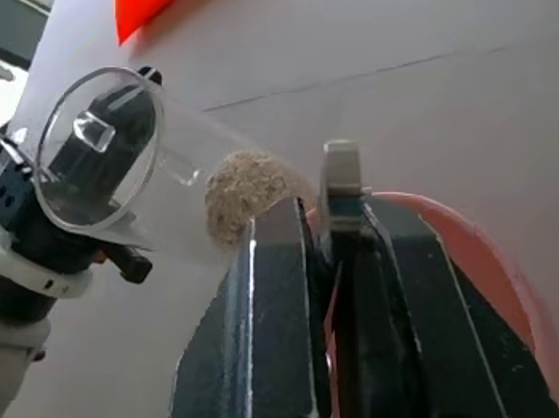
In this picture, how far from the camera is the point at <391, 313>?
1. 7.0 cm 2. 14.9 cm 3. 10.2 cm 4. 4.8 cm
1
Compare the depth of the point at <92, 80> and the point at <425, 111>; which is closer to the camera?
1. the point at <92, 80> 2. the point at <425, 111>
1
Depth of the point at <225, 184> from the viewer?
1. 11.9 cm 2. 55.9 cm 3. 120.9 cm 4. 25.8 cm
4
is the point at <502, 20> behind the point at <45, 40> depth-wise
1. No 2. Yes
1
Work out how far the point at <266, 31> is from the camera's viewpoint.
1. 41.8 cm 2. 23.1 cm 3. 12.8 cm 4. 7.0 cm
1
